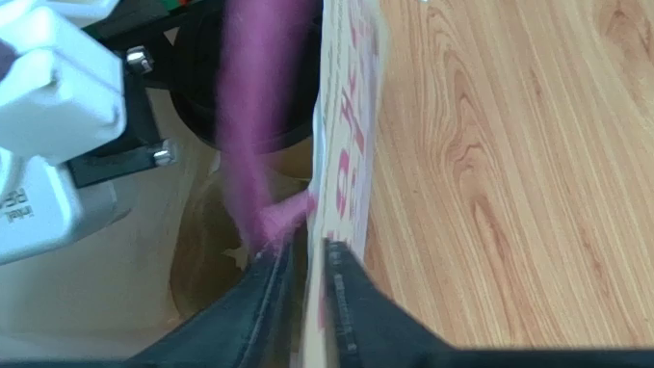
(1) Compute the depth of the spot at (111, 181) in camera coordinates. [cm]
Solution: 12.3
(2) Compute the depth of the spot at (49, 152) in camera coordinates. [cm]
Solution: 10.5
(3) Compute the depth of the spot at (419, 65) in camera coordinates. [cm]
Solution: 48.7
